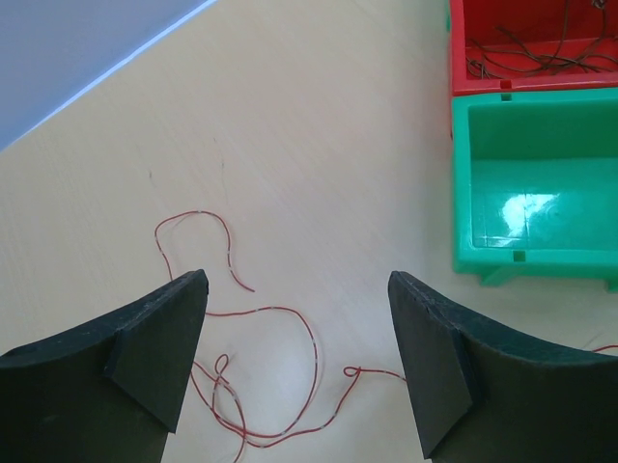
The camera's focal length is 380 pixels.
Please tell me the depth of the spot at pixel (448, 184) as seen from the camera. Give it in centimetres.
The spot at pixel (448, 184) has a depth from the camera of 32.7 centimetres.
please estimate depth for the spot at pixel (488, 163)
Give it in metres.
From the viewpoint of this photo, the spot at pixel (488, 163) is 0.324 metres away.
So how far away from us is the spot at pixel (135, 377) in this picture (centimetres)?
Measured from the camera, the spot at pixel (135, 377) is 9.1 centimetres away.
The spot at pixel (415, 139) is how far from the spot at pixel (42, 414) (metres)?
The 3D distance between the spot at pixel (42, 414) and the spot at pixel (415, 139) comes to 0.338 metres.
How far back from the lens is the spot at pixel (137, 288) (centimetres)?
In camera coordinates, the spot at pixel (137, 288) has a depth of 35.4 centimetres.
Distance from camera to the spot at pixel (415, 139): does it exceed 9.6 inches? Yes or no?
yes
